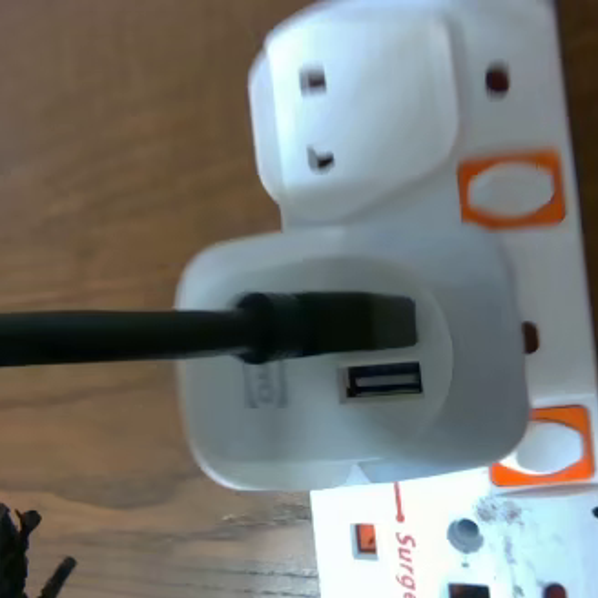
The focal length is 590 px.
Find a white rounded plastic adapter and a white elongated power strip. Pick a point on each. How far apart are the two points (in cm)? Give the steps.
White rounded plastic adapter: pixel (285, 436), depth: about 11.0 cm
White elongated power strip: pixel (467, 564), depth: about 12.8 cm
Offset across the image: about 5.0 cm
Depth offset = 12.8 - 11.0 = 1.8 cm
Distance = sqrt(offset across the image^2 + depth offset^2) = sqrt(5.0^2 + 1.8^2) = 5.3 cm
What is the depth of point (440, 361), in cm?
9.8
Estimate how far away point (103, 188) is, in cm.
19.8
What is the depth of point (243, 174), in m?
0.178
